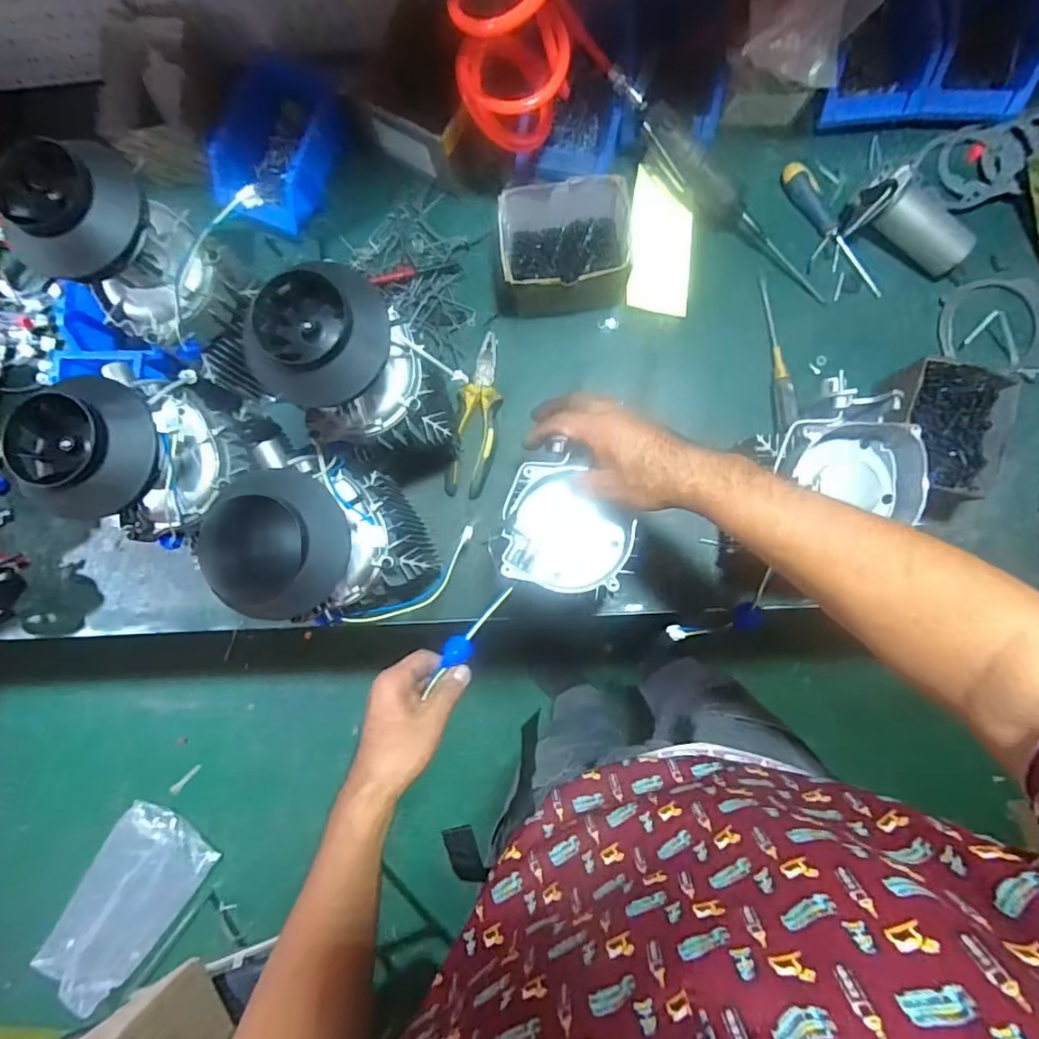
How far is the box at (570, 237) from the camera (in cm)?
66.9
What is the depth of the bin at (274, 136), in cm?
69.9
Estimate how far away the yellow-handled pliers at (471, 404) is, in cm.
70.6
